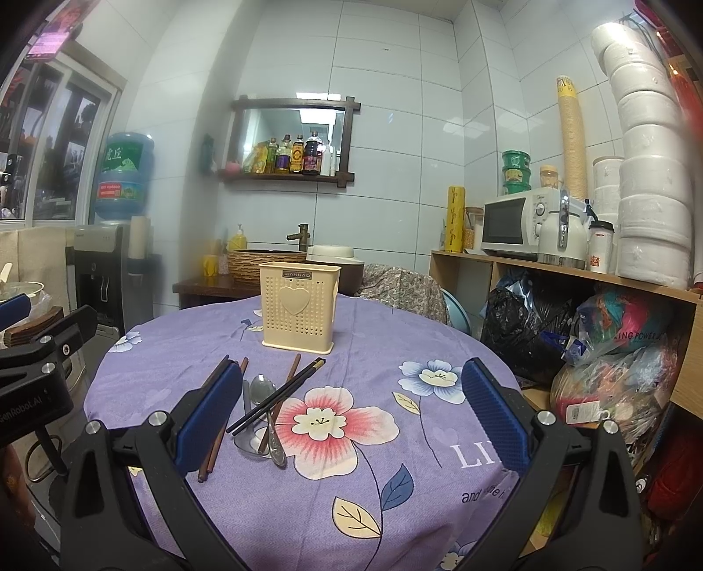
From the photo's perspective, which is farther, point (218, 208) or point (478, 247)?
point (218, 208)

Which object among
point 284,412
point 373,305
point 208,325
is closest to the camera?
point 284,412

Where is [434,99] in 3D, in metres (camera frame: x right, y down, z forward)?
(0.533, -1.192, 1.394)

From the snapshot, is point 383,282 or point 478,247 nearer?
point 383,282

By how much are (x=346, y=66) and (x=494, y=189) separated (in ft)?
3.887

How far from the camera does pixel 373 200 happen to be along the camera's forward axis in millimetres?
1466

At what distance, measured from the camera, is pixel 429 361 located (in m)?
0.463

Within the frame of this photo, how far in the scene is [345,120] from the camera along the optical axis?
4.418 feet

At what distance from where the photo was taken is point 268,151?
1.282 m

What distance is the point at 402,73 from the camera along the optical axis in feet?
4.417

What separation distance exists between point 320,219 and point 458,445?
1.354 meters

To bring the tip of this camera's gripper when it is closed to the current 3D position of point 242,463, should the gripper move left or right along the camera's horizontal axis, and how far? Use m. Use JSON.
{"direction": "left", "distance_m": 0.103}

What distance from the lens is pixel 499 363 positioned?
1.462ft

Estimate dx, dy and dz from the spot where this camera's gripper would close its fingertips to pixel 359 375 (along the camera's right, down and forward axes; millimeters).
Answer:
(11, 106, 272)

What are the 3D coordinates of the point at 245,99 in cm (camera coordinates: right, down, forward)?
(-63.9, -110.5, 125.2)

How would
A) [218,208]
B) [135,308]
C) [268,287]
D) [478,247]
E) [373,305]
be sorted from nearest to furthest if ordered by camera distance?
[268,287]
[373,305]
[135,308]
[478,247]
[218,208]

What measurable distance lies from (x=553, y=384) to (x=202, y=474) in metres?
0.791

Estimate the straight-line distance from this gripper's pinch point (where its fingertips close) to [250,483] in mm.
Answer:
169

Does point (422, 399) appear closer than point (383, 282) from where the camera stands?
Yes

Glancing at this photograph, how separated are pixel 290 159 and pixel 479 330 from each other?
1325 mm

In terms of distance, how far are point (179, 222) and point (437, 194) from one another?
4.550 ft

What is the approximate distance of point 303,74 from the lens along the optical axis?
1.295 m

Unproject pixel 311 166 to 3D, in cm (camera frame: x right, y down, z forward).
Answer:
(-20.7, -60.3, 128.7)

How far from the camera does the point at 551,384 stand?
62.8 centimetres

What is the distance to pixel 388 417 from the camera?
0.298 metres

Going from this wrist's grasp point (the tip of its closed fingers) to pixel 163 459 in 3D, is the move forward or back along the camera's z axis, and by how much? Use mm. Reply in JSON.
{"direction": "back", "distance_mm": 83}

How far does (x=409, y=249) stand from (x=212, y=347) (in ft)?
4.191
